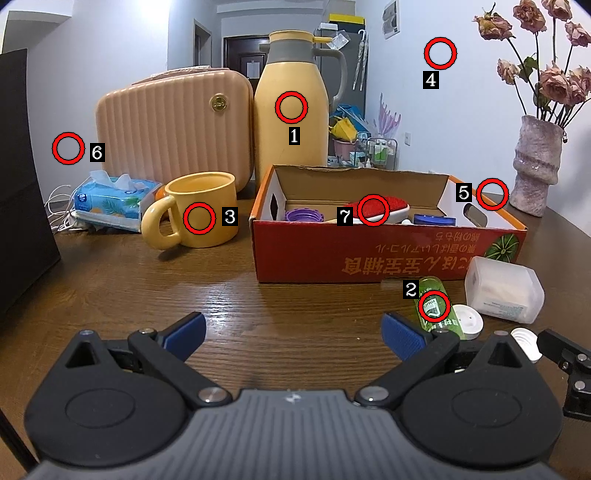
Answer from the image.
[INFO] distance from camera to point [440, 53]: 1098 mm
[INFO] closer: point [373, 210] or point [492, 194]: Point [373, 210]
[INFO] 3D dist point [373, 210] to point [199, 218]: 232 mm
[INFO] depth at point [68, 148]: 2255 mm
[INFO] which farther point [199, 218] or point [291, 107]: Point [291, 107]
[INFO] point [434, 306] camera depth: 207 mm
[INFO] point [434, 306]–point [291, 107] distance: 373 mm
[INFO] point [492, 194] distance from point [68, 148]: 3721 mm
